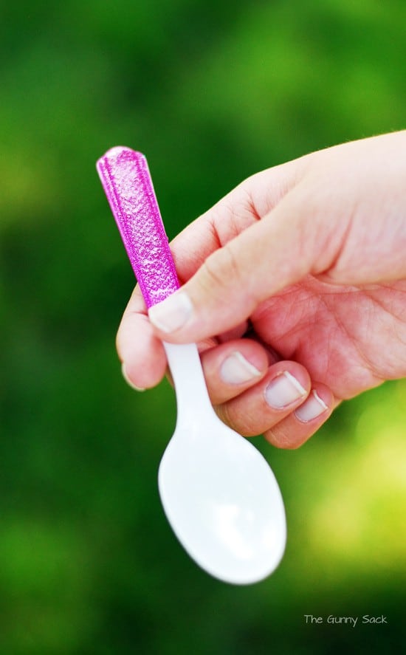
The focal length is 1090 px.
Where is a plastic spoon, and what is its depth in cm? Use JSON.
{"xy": [200, 442], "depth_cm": 34.2}
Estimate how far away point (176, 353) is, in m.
0.34
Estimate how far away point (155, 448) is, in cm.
46.7
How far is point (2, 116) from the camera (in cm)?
51.4
